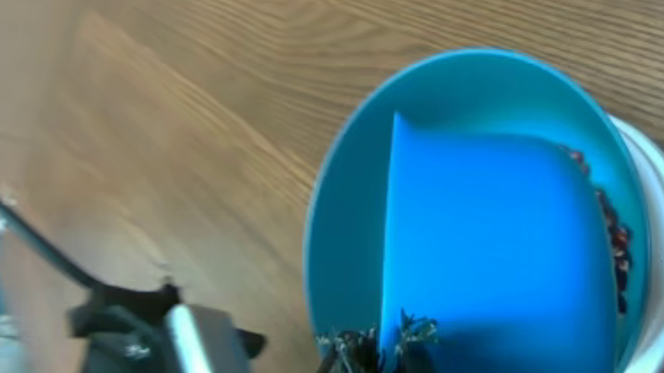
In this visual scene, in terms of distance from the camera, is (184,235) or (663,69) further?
(184,235)

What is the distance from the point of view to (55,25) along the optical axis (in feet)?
2.92

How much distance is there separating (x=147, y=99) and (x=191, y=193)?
0.17 metres

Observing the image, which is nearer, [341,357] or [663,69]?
[341,357]

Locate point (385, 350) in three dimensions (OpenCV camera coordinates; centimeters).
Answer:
(0.8, 2.4, 8.7)

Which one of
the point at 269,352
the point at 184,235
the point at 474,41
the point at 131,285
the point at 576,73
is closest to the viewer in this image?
the point at 576,73

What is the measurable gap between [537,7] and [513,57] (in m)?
0.14

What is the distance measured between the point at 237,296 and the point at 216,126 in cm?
16.8

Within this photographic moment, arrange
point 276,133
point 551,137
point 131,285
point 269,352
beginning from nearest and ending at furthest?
point 551,137 < point 269,352 < point 276,133 < point 131,285

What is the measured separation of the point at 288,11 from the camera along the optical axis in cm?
51.7

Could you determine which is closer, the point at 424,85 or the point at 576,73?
the point at 424,85

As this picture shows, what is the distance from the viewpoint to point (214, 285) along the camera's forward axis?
0.53 m

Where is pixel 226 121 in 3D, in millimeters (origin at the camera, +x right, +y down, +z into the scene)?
(-98, -63, 557)

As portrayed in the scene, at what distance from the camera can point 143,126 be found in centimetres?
67.9

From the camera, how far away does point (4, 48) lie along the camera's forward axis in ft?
2.85

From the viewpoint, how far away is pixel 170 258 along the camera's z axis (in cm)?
58.7

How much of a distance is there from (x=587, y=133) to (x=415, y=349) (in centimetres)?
18.1

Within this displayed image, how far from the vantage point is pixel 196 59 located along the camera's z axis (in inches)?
24.41

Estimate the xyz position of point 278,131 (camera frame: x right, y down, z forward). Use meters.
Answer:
(-0.045, -0.047, 0.497)

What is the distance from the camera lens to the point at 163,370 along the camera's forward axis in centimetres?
22.8

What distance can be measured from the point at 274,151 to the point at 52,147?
0.52 meters

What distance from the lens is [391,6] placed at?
1.392ft

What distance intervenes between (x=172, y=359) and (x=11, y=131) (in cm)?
83.5
